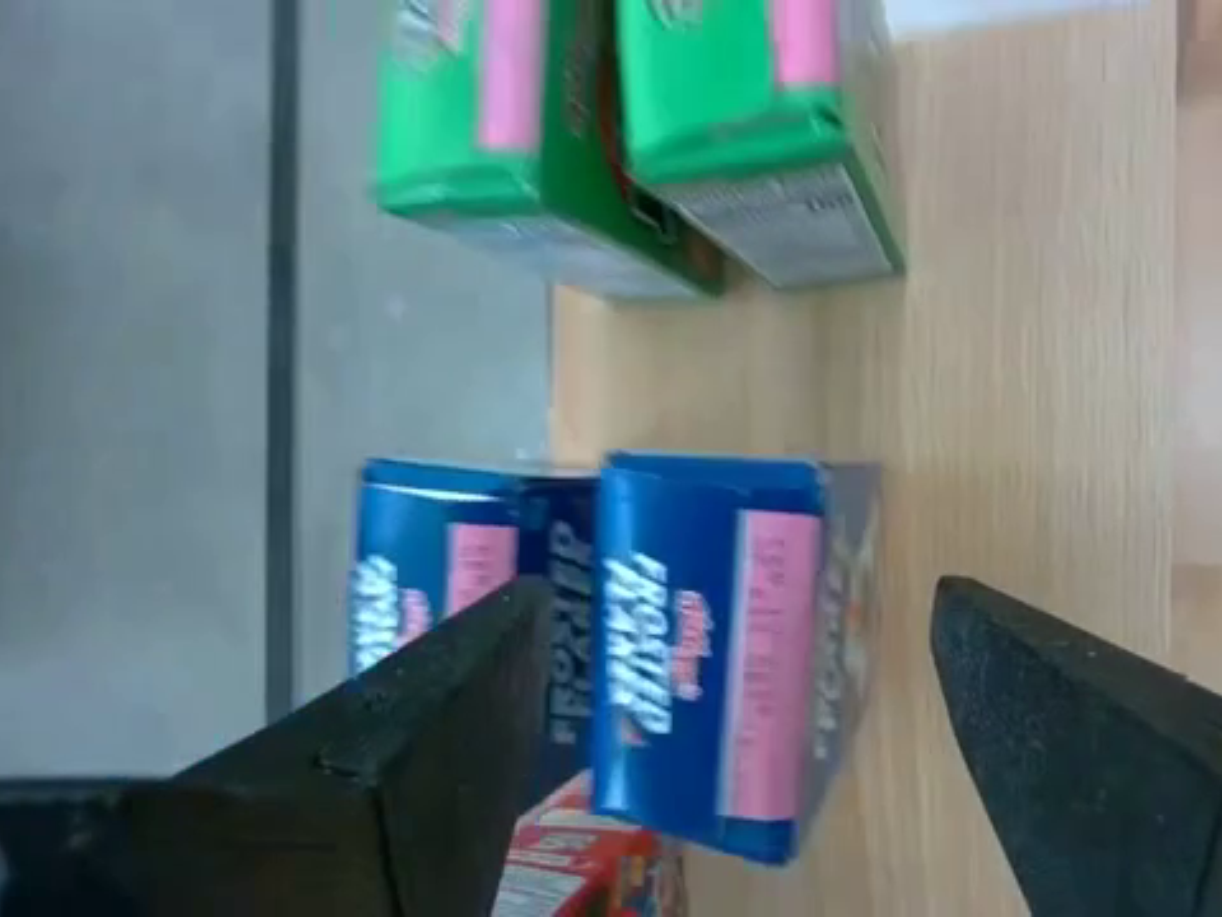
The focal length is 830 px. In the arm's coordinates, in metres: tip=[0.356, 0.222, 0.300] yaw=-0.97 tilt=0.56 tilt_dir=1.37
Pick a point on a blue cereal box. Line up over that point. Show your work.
Blue cereal box: at (739, 536)
Spot straight below the gripper: (814, 584)
Gap right in the picture ≈ -0.012 m
Gap up in the picture ≈ 0.008 m
Picture right, in the arm's axes = (cos(yaw), sin(yaw)) = (cos(-0.97), sin(-0.97)) = (0.565, -0.825)
Picture up, in the arm's axes = (-sin(yaw), cos(yaw)) = (0.825, 0.565)
Move = gap right · picture right + gap up · picture up = -0.012 · (0.565, -0.825) + 0.008 · (0.825, 0.565) = (0.000, 0.014) m
Target = tip + move = (0.356, 0.222) + (0.000, 0.014) = (0.356, 0.236) m
Length of the move = √(0.000² + 0.014²) = 0.014 m
Lined up already (within 0.02 m)? 0.014 < 0.02, so yes
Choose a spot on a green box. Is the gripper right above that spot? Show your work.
Green box: at (500, 98)
Spot straight below the gripper: (814, 584)
Gap right in the picture ≈ -0.058 m
Gap up in the picture ≈ 0.093 m
Picture right, in the arm's axes = (cos(yaw), sin(yaw)) = (cos(-0.97), sin(-0.97)) = (0.565, -0.825)
Picture up, in the arm's axes = (-sin(yaw), cos(yaw)) = (0.825, 0.565)
Move = gap right · picture right + gap up · picture up = -0.058 · (0.565, -0.825) + 0.093 · (0.825, 0.565) = (0.044, 0.100) m
Target = tip + move = (0.356, 0.222) + (0.044, 0.100) = (0.400, 0.322) m
Length of the move = √(0.044² + 0.100²) = 0.109 m
Lined up (within 0.02 m)? 0.109 ≥ 0.02, so no
